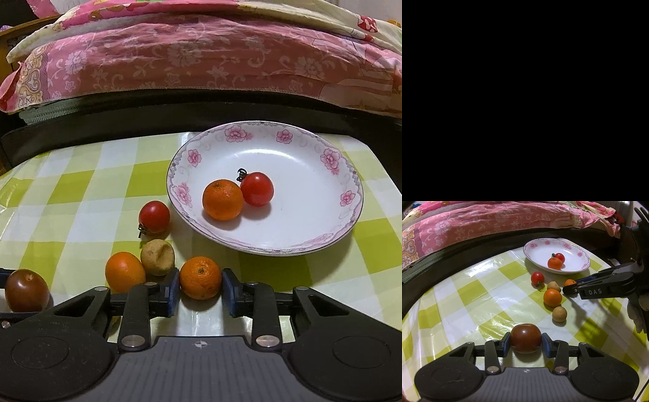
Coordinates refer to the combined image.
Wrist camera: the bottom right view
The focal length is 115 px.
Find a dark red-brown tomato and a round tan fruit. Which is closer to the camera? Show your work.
Dark red-brown tomato: at (525, 337), depth ≈ 12.5 cm
Round tan fruit: at (559, 313), depth ≈ 17.8 cm
Depths: 12.5 < 17.8
Closer to the camera: dark red-brown tomato
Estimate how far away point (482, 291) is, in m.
0.226
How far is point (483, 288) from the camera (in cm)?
23.0
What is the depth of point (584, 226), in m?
0.419
